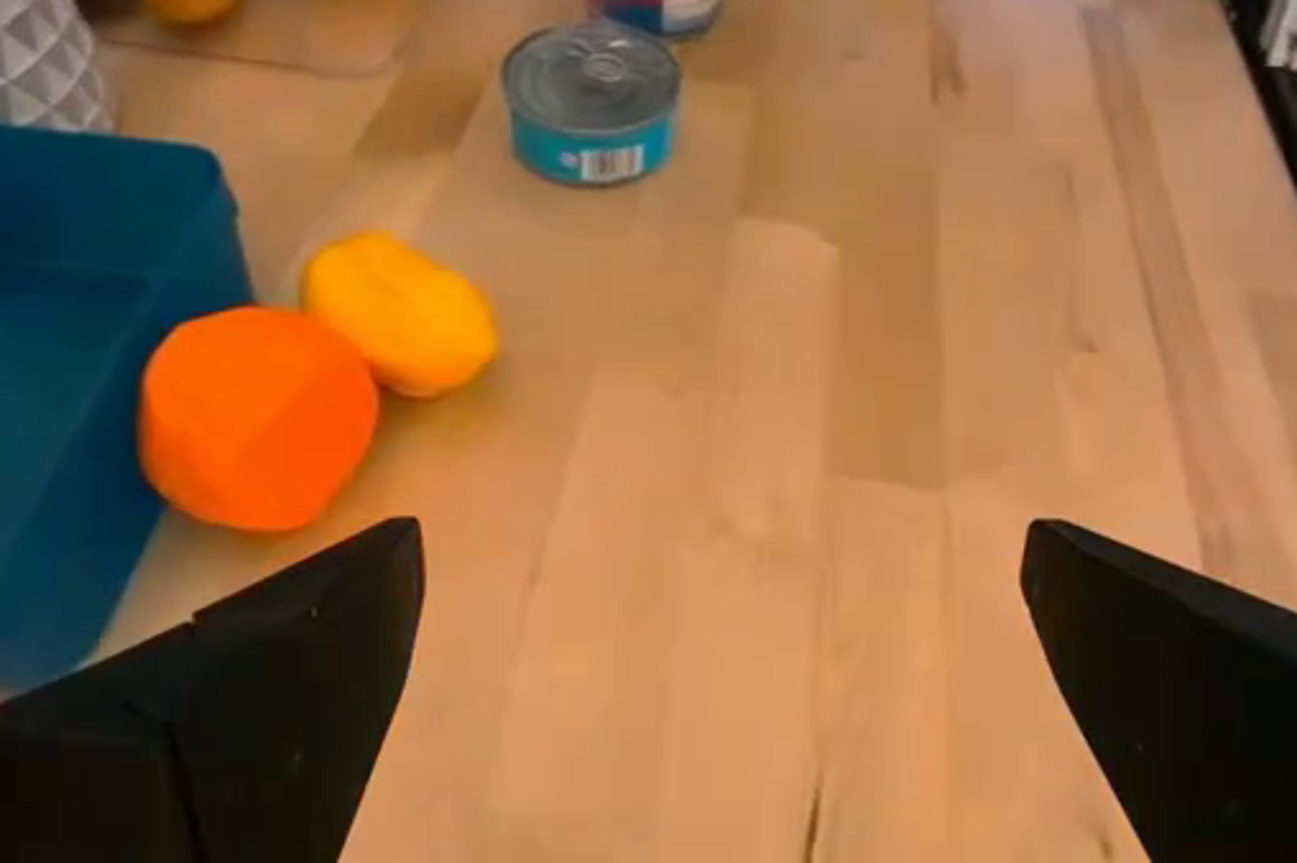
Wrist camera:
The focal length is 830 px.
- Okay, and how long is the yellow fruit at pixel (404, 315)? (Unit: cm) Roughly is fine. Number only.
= 7
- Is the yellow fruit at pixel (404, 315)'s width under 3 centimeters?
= nope
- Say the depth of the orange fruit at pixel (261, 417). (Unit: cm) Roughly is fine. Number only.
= 26
